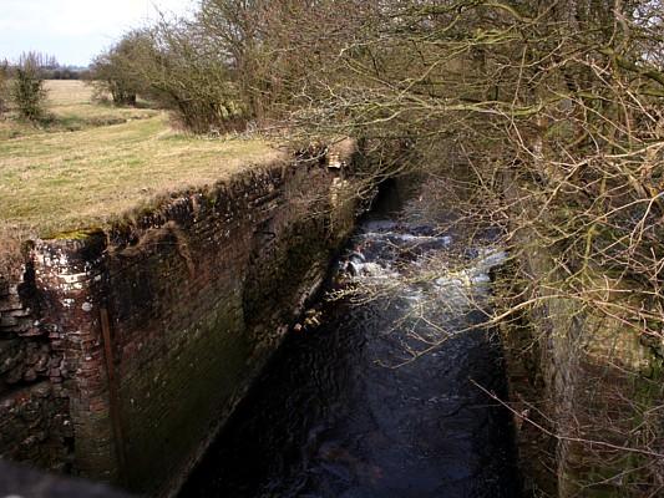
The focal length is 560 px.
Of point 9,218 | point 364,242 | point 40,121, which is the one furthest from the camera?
point 40,121

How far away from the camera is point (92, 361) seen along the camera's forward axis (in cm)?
565

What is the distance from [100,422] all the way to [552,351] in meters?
5.62

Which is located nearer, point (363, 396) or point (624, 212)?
point (624, 212)

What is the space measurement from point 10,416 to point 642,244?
243 inches

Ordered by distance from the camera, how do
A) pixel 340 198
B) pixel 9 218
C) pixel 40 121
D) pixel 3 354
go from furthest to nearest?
pixel 40 121
pixel 340 198
pixel 9 218
pixel 3 354

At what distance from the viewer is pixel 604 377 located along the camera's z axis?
5.28 metres

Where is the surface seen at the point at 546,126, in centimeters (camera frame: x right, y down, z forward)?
(306, -175, 789)

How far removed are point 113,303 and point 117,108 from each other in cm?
2843

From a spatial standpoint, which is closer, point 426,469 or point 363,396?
point 426,469

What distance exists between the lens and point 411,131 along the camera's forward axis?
943 cm

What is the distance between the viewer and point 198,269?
26.1 ft

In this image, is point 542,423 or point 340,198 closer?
point 542,423

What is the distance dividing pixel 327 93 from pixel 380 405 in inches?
208

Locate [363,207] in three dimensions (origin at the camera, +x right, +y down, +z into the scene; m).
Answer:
(1.06, -1.42, 18.93)

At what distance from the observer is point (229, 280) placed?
29.9 feet

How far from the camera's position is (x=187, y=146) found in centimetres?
1458

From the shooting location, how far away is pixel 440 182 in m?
10.3

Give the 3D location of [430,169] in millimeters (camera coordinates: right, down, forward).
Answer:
(2010, -1615, 11319)

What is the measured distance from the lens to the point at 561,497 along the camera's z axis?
19.5 feet

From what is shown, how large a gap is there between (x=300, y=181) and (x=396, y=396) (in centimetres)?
608

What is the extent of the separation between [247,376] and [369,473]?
2.97m

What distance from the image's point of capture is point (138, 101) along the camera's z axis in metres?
35.0
